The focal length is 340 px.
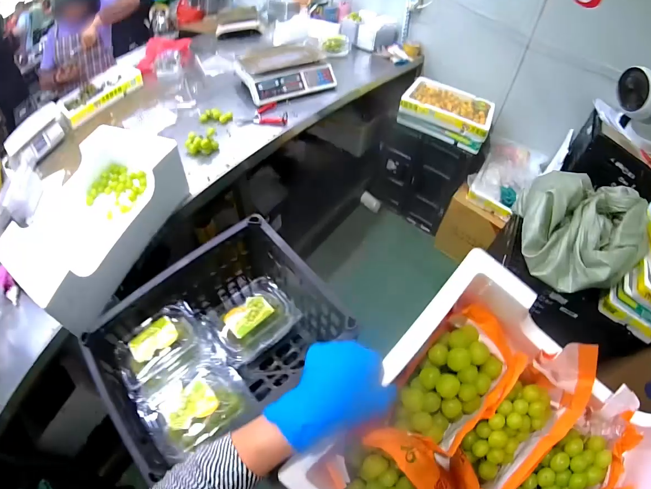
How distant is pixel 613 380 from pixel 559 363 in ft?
4.719

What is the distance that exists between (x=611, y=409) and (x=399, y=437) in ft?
1.033

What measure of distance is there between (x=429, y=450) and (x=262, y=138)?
97.3cm

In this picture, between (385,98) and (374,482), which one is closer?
(374,482)

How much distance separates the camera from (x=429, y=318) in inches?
14.02

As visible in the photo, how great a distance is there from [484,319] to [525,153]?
5.051 feet

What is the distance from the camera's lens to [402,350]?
1.115 feet

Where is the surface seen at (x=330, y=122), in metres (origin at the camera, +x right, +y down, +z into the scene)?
(0.017, -0.712, 1.897)

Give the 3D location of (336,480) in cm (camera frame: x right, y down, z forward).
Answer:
(0.2, 26.5, 31.8)

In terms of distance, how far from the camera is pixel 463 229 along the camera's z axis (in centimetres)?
173.2

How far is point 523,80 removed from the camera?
1.451 m

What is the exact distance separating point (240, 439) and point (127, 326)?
487 mm

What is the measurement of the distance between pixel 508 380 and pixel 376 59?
1.683 metres

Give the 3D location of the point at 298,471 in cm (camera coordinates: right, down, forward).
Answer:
(-3.6, 23.1, 29.3)

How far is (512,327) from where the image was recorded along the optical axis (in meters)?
0.392

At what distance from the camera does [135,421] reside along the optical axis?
0.521 m

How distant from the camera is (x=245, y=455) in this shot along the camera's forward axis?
10.14 inches

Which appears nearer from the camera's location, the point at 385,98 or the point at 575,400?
the point at 575,400

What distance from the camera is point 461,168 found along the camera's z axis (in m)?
1.526

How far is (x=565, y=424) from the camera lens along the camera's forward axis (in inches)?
12.78
